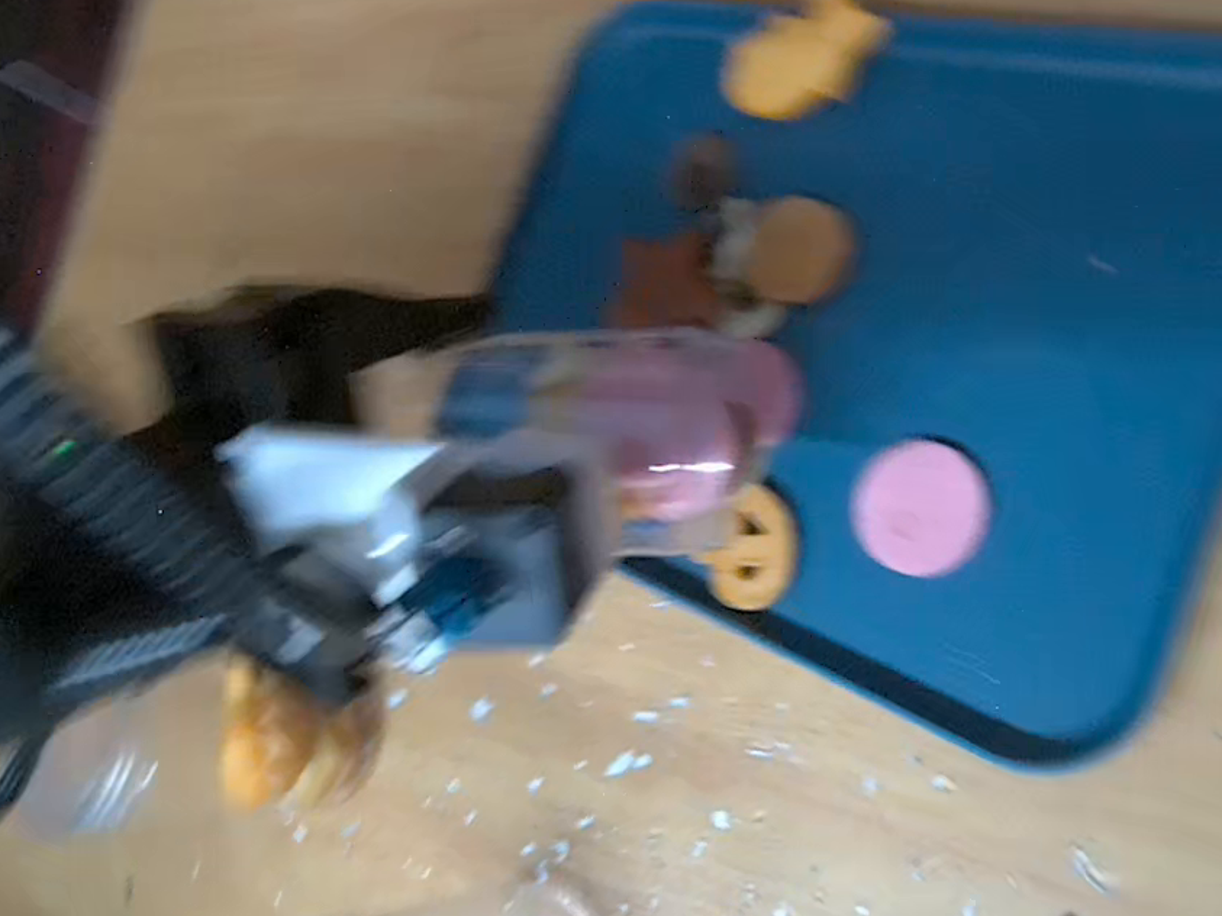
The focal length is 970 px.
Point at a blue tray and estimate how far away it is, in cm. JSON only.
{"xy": [1080, 184], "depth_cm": 32.6}
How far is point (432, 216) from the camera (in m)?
0.496
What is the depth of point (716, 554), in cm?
36.0
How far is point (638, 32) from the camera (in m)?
0.445
